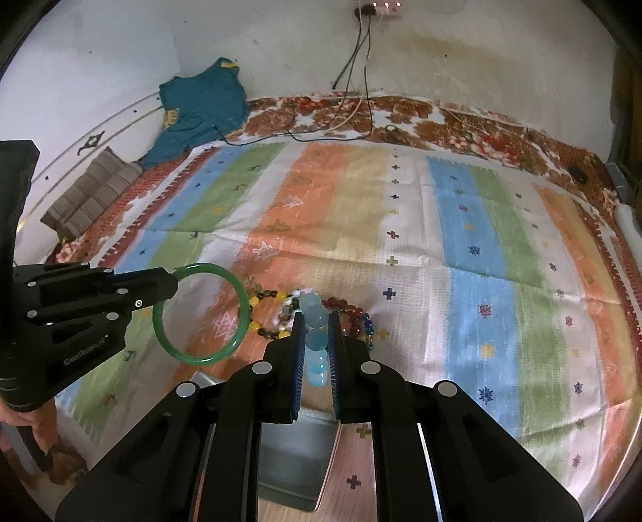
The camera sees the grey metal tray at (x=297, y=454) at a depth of 18.8 cm.
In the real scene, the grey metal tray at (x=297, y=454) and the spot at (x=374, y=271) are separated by 24.8 cm, point to point.
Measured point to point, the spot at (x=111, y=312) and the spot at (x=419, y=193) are 49.9 cm apart.
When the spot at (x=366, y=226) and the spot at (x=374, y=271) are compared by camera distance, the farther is the spot at (x=366, y=226).
